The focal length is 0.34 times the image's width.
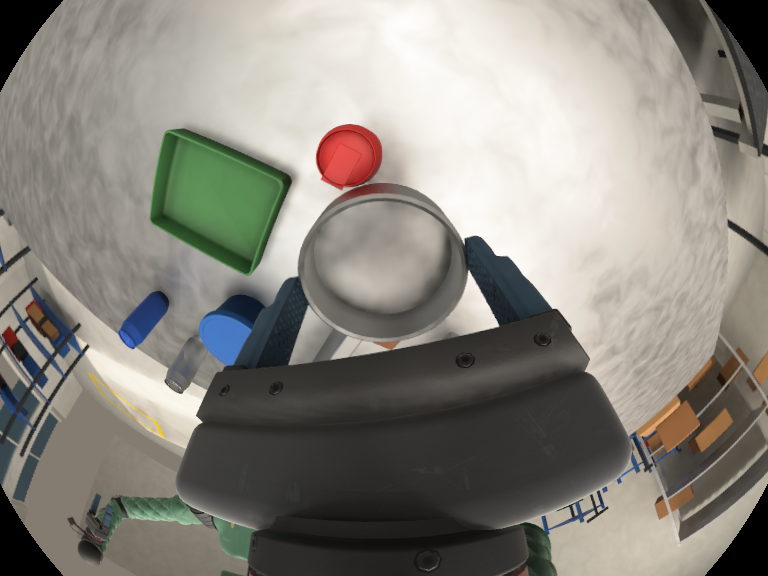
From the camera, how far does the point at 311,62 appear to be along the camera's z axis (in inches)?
6.25

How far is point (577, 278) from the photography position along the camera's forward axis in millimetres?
280

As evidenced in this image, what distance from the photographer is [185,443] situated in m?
3.309

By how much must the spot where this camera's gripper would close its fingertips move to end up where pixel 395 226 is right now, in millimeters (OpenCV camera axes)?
(8, -28, 5)

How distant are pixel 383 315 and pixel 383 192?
98 mm

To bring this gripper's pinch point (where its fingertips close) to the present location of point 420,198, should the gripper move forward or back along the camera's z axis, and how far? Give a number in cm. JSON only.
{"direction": "back", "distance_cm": 2.3}

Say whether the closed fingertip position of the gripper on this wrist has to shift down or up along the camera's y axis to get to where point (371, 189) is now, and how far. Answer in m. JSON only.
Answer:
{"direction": "up", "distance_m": 0.042}

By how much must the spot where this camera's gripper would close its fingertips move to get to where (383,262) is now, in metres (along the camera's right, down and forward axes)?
(0.001, -0.007, 0.019)

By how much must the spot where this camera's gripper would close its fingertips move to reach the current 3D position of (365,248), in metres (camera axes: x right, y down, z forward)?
(-0.011, -0.015, 0.013)

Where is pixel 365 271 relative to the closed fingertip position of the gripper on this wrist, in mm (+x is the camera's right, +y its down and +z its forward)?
(-11, -1, 23)

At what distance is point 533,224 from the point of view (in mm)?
243

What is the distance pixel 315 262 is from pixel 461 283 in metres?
0.096

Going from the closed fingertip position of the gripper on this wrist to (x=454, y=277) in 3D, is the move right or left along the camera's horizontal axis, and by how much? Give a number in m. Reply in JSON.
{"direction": "right", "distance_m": 0.046}

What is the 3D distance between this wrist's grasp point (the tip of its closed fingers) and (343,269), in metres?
0.034

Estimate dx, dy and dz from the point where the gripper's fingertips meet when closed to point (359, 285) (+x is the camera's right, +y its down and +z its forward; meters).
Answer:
(-0.016, 0.008, 0.029)

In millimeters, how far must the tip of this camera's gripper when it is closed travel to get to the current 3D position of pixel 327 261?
42

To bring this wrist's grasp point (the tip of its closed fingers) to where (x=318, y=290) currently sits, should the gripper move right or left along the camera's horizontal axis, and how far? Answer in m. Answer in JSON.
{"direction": "left", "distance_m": 0.042}

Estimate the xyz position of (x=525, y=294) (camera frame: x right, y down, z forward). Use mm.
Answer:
(53, 2, 88)

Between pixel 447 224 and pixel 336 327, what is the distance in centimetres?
9.5

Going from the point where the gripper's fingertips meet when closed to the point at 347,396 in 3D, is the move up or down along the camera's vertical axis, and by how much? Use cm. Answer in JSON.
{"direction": "down", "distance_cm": 3.6}
